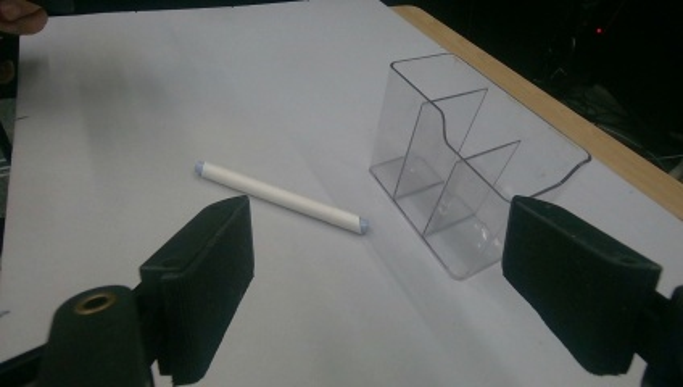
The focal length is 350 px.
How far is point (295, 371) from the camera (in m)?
0.198
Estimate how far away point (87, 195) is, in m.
0.259
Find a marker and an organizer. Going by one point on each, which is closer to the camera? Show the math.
Marker: pixel (279, 197), depth ≈ 26.9 cm
Organizer: pixel (466, 162), depth ≈ 20.6 cm
Compare the depths: 20.6 < 26.9
Closer: organizer
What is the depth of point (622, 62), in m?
1.775
